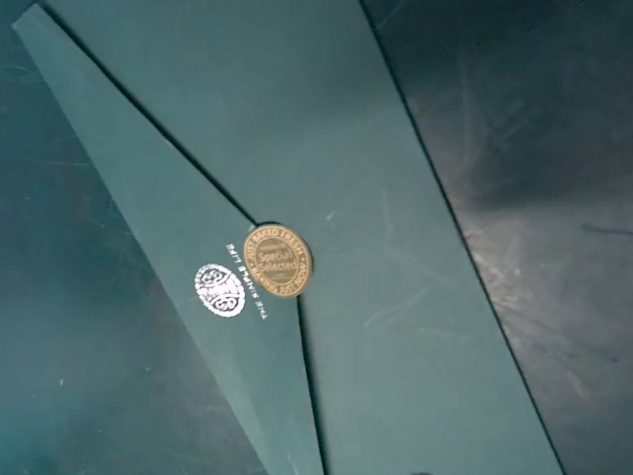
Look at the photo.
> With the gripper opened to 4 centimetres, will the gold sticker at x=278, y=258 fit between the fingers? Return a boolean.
true
